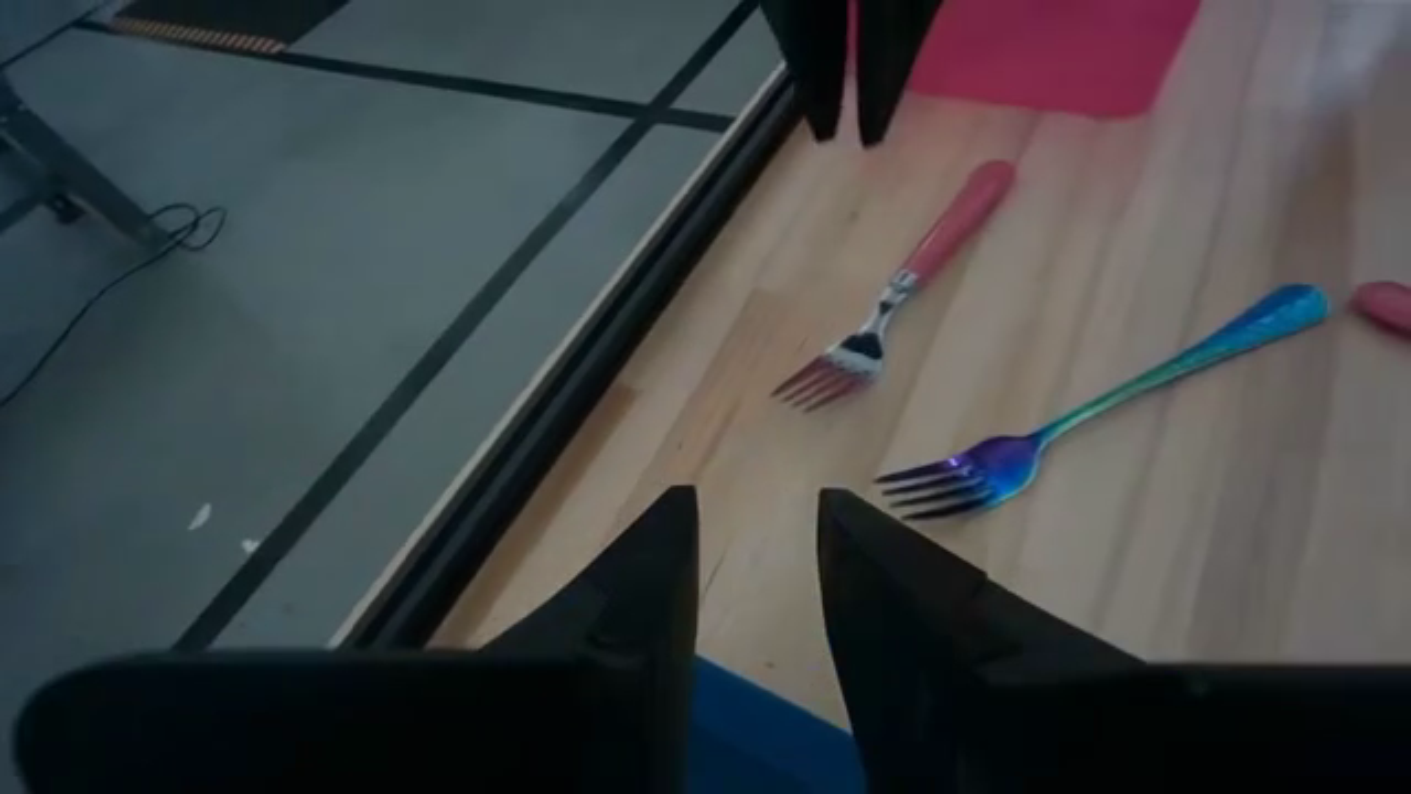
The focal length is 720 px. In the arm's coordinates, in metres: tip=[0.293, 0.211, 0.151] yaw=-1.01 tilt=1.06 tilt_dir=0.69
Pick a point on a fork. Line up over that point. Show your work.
Fork: pixel (845, 371)
Where the gripper would land: (858, 774)
Error right in the image ≈ 0.016 m
Error up in the image ≈ 0.160 m
Image right, in the arm's axes = (cos(yaw), sin(yaw)) = (cos(-1.01), sin(-1.01)) = (0.532, -0.847)
Image up, in the arm's axes = (-sin(yaw), cos(yaw)) = (0.847, 0.532)
Move = error right * image right + error up * image up = 0.016 * (0.532, -0.847) + 0.160 * (0.847, 0.532) = (0.144, 0.072) m
Target = tip + move = (0.293, 0.211) + (0.144, 0.072) = (0.437, 0.283) m
Length of the move = sqrt(0.144^2 + 0.072^2) = 0.161 m
Lined up before the move (within 0.02 m)? 0.161 >= 0.02, so no
